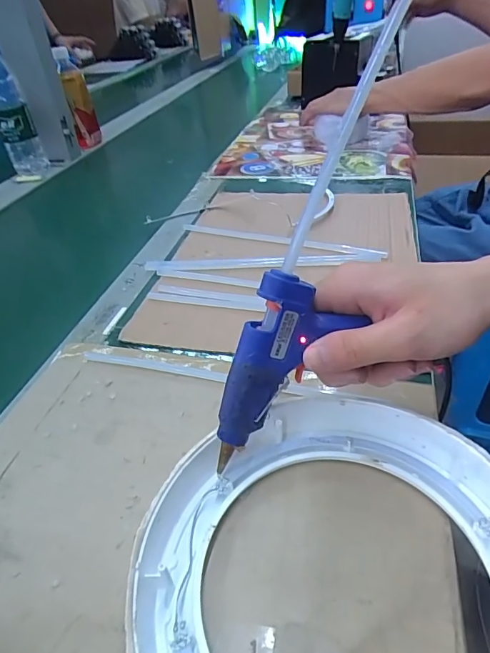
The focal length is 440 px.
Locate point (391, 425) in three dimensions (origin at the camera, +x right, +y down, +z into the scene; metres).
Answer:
(0.100, 0.067, 0.301)

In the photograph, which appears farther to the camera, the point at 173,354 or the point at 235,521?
the point at 173,354

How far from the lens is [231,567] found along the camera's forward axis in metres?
0.257

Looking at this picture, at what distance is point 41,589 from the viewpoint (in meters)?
0.252

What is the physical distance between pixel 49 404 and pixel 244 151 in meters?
0.655

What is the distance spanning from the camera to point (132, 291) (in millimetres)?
493

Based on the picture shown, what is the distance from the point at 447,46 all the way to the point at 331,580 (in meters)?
1.234

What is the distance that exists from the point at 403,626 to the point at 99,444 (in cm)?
22.5

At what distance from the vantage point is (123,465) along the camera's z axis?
31.3 cm

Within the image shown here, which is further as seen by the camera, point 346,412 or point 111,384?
point 111,384

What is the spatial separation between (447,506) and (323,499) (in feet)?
0.243

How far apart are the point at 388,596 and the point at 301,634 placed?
0.051 m

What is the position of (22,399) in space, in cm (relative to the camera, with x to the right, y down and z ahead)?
(-18.8, 6.1, 37.2)

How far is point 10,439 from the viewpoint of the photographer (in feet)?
1.099

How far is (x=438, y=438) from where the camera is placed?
0.931 feet

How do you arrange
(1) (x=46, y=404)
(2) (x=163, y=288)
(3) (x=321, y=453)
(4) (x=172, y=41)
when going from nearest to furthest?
(3) (x=321, y=453), (1) (x=46, y=404), (2) (x=163, y=288), (4) (x=172, y=41)

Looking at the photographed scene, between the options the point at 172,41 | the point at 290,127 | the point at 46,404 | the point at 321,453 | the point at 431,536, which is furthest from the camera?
the point at 172,41

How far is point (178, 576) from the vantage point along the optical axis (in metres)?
0.248

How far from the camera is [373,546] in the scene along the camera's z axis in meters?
0.258

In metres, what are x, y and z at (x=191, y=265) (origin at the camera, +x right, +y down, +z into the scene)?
(-0.062, -0.070, 0.510)

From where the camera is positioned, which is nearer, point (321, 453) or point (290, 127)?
point (321, 453)

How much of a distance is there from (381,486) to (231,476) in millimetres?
98

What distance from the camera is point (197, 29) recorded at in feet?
6.298
